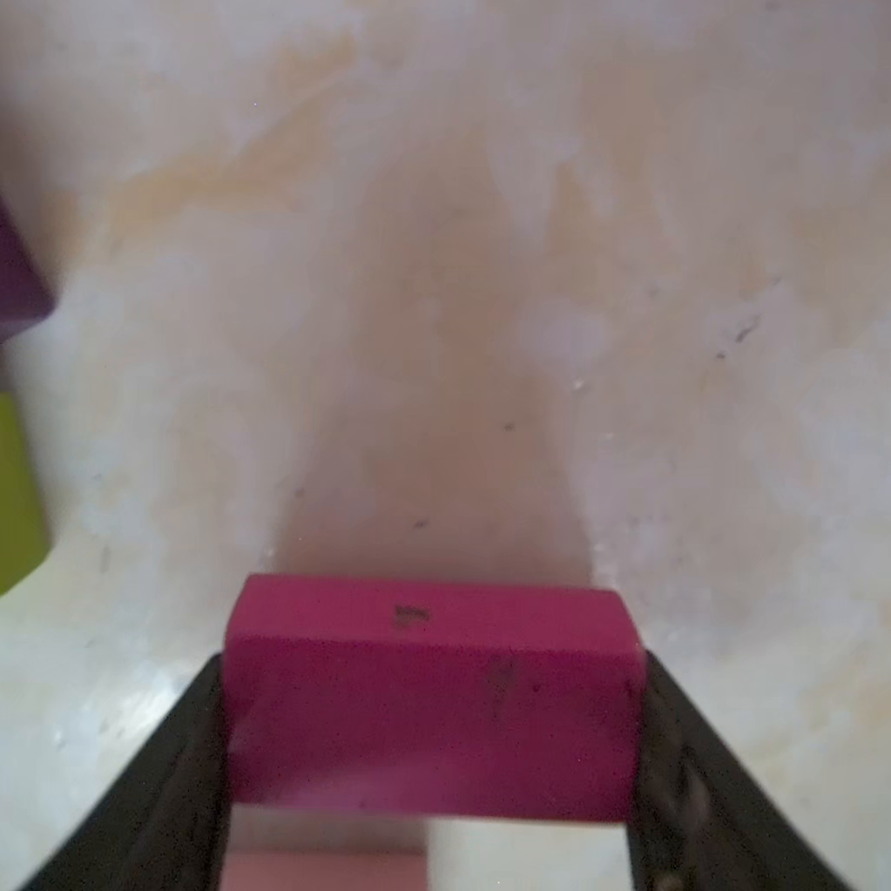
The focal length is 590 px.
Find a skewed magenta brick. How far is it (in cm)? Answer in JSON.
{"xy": [406, 698], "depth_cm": 8.3}
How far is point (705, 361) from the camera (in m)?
0.103
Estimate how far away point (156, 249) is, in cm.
10.0
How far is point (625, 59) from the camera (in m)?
0.096
